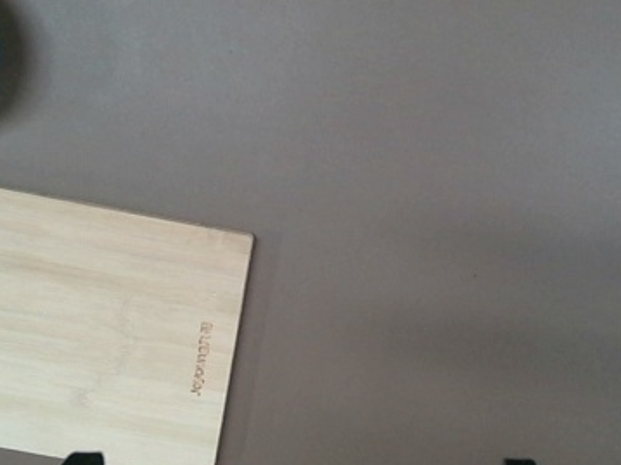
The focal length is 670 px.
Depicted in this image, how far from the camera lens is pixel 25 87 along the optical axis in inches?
23.22

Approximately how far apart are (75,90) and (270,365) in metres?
0.297

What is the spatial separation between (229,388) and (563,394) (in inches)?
12.31

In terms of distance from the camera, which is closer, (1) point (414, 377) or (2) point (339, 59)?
(2) point (339, 59)

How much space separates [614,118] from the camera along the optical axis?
0.576 meters

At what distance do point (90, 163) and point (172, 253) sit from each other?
106 millimetres

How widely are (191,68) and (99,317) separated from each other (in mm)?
234

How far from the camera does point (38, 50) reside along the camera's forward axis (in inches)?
23.02

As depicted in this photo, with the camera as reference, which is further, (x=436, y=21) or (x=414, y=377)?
(x=414, y=377)

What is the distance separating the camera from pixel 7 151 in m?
0.598

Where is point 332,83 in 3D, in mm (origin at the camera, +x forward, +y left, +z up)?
(580, -20, 128)

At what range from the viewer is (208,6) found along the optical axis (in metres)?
0.574

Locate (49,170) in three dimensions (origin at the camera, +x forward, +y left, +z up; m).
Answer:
(0.599, 0.228, 0.054)

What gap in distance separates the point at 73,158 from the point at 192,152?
0.105 m

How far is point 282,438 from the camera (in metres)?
0.631

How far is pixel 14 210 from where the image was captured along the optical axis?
595mm

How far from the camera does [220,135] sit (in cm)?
59.0

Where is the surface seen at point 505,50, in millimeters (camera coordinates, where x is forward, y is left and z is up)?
(571, -169, 156)

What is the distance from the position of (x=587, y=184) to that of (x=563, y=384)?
189 mm

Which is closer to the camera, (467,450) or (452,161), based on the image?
(452,161)

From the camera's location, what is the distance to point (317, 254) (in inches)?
23.75
